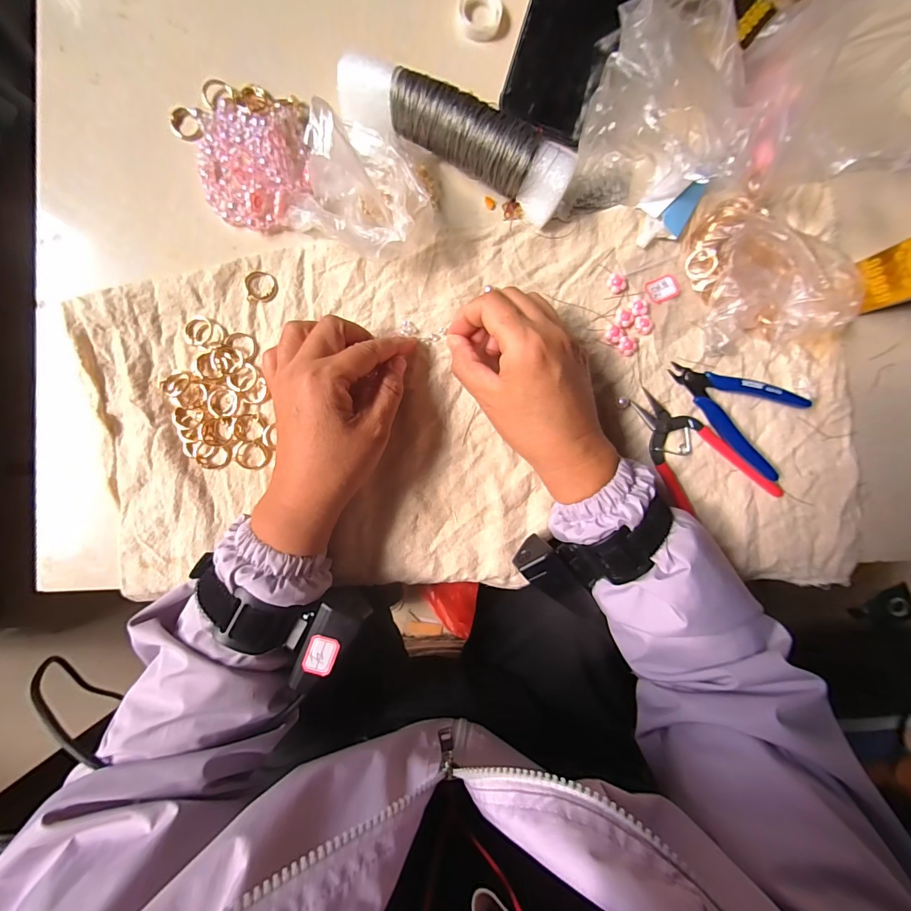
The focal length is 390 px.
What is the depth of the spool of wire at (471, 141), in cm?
29.2
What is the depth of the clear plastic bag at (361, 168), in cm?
28.8
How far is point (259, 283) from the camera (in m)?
0.30
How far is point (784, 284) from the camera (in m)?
0.29
